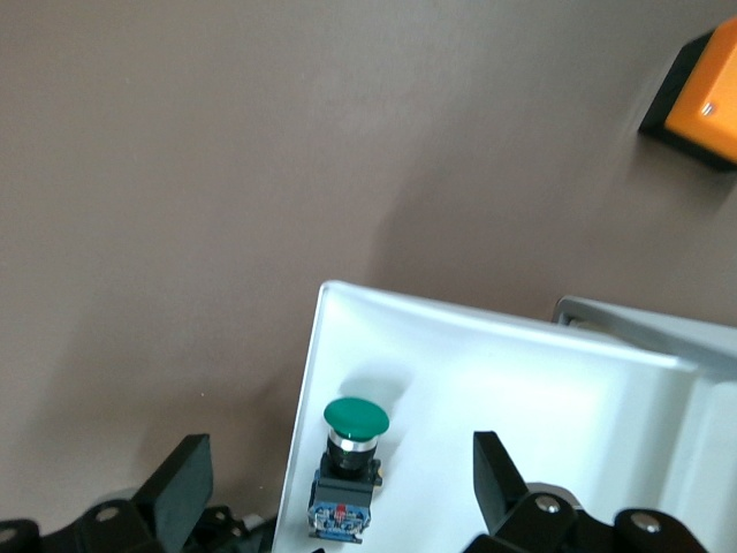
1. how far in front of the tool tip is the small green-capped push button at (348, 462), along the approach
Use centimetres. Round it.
Roughly 7 centimetres
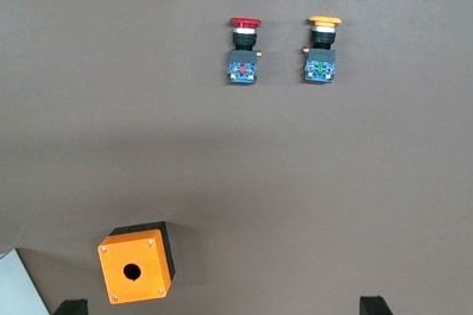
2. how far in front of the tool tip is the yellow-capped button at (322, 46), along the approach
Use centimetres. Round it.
Roughly 40 centimetres
